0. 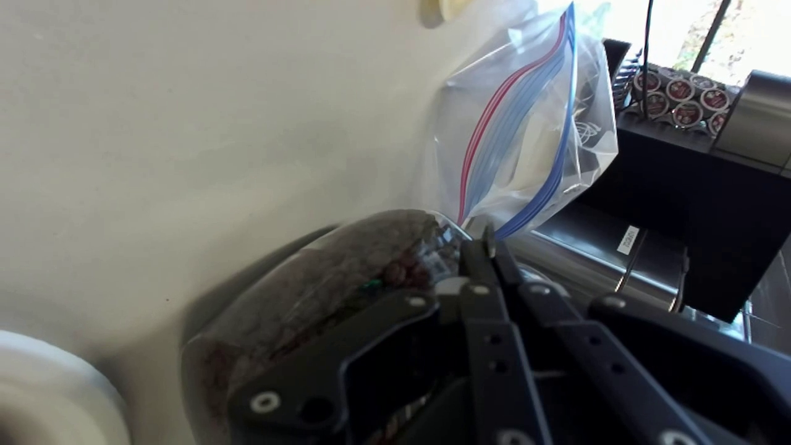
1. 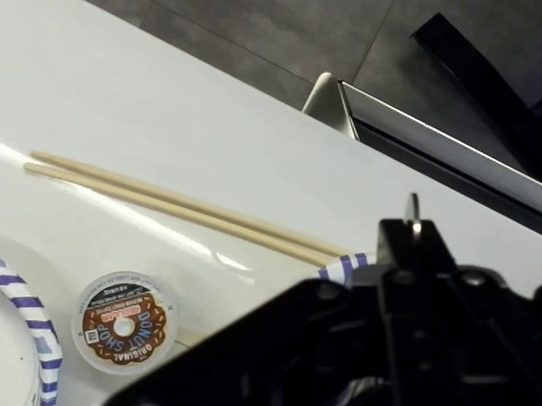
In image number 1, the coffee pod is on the left.
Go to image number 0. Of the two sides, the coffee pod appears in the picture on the right.
